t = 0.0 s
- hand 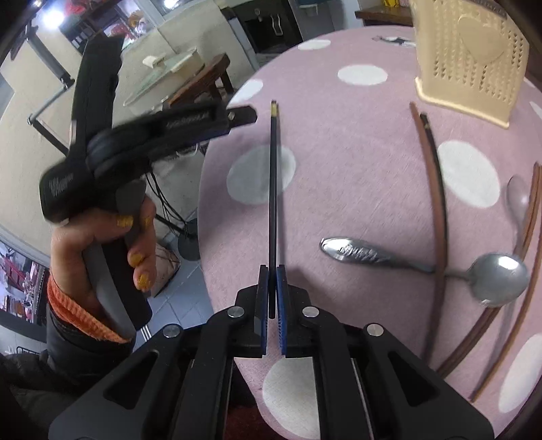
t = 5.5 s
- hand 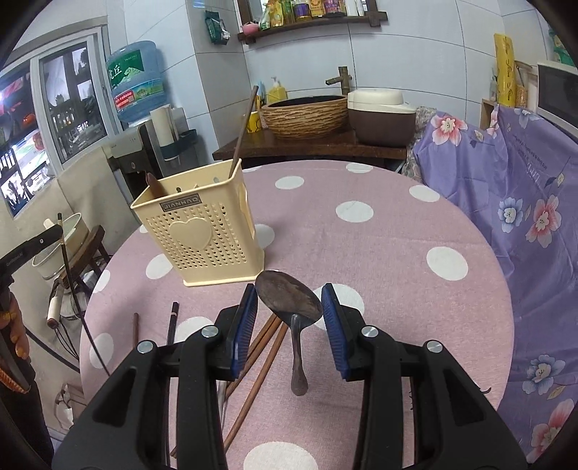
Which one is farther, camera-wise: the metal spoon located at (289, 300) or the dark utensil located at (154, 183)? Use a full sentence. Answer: Comparing the metal spoon located at (289, 300) with the dark utensil located at (154, 183), the object at greater depth is the dark utensil.
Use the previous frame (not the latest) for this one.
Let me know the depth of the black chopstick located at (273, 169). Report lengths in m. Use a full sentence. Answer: The z-distance from the camera to the black chopstick located at (273, 169) is 0.176 m.
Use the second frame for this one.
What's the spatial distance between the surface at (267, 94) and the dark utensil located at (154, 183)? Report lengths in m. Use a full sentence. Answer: The distance separating the surface at (267, 94) and the dark utensil located at (154, 183) is roughly 1.022 m.
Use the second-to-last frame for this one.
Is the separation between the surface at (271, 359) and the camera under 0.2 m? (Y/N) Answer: Y
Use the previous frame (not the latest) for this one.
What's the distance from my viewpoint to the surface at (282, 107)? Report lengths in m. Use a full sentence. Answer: The depth of the surface at (282, 107) is 0.228 m.
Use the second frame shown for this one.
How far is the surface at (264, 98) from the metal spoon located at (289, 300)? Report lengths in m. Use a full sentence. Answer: distance from the surface at (264, 98) to the metal spoon located at (289, 300) is roughly 1.226 m
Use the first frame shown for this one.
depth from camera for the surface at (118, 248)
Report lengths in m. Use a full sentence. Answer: The surface at (118, 248) sits 0.112 m from the camera.
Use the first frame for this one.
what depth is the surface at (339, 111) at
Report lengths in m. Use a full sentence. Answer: The surface at (339, 111) lies at roughly 0.191 m from the camera.
